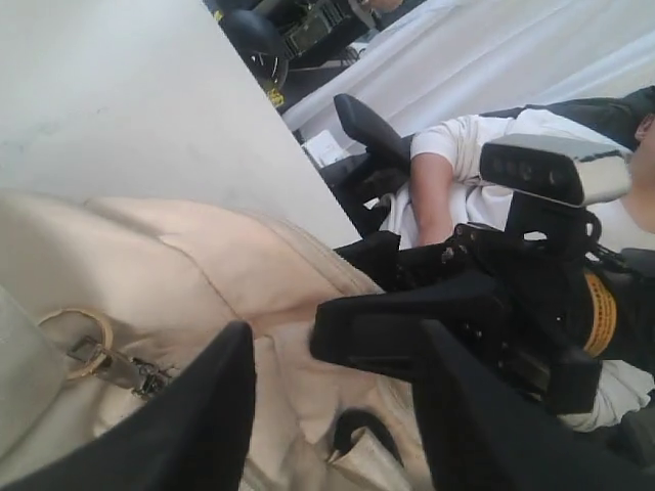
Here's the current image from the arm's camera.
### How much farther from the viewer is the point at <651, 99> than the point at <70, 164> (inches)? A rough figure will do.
22

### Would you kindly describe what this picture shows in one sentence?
A tilted view shows a beige fabric item with a metal ring attached, lying on a pale surface beside a black robotic gripper, with a person seated in the background.

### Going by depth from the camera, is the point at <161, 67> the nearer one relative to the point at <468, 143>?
yes

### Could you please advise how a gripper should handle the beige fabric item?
Pinch a fold of the fabric gently and lift it slowly so that it doesn't snag.

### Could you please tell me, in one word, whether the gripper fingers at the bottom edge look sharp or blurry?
Blurry

